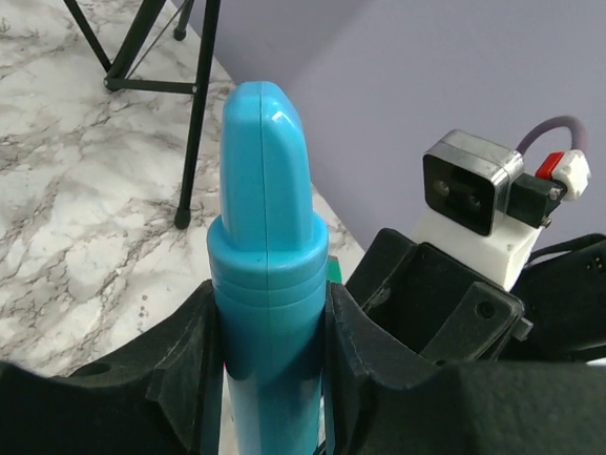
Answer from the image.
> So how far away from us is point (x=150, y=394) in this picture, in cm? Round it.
6 cm from the camera.
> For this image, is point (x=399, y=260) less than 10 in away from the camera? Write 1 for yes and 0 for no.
1
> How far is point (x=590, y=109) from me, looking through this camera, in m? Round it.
0.52 m from the camera.
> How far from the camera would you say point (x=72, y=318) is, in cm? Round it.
Close to 36 cm.
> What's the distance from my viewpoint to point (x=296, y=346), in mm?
Around 115 mm.
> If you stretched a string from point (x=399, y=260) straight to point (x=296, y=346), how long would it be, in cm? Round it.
Approximately 11 cm.
